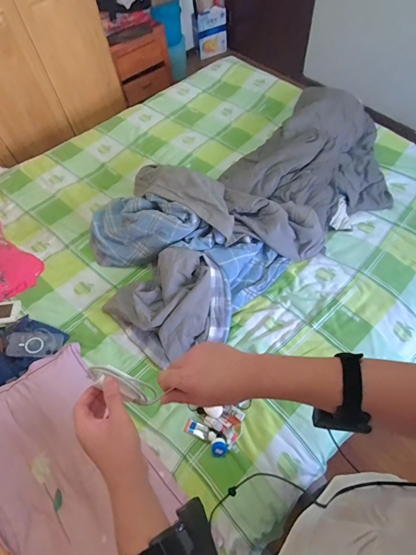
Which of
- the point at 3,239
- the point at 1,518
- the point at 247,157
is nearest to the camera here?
the point at 1,518

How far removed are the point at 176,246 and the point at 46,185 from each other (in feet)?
2.734

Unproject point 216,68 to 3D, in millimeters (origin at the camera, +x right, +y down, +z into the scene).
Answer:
(48, -1216, 1938)

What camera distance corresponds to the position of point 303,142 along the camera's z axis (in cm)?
141.1

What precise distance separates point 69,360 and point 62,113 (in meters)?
1.611

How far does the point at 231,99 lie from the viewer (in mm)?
1843

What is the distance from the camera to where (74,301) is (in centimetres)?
125.9

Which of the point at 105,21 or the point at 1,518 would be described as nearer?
the point at 1,518

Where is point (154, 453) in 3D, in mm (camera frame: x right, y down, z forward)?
(-157, 510, 971)

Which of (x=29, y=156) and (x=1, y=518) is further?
(x=29, y=156)

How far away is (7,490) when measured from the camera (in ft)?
2.853

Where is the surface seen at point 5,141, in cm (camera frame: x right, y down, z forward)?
(-116.4, -78.1, 191.5)

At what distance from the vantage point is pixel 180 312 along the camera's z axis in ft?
3.610

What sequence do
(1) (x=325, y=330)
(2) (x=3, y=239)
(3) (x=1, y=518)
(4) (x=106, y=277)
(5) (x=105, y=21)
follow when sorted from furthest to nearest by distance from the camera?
(5) (x=105, y=21) > (2) (x=3, y=239) > (4) (x=106, y=277) > (1) (x=325, y=330) > (3) (x=1, y=518)

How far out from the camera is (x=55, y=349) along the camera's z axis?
1.129 meters

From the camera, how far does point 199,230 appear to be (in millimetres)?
1232

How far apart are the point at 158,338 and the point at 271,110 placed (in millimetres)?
1291

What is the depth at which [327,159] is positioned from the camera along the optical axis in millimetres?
1391

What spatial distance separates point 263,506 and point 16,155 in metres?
2.176

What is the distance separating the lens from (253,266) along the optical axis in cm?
127.0

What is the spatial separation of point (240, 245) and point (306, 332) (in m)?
0.401

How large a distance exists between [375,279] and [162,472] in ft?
3.194
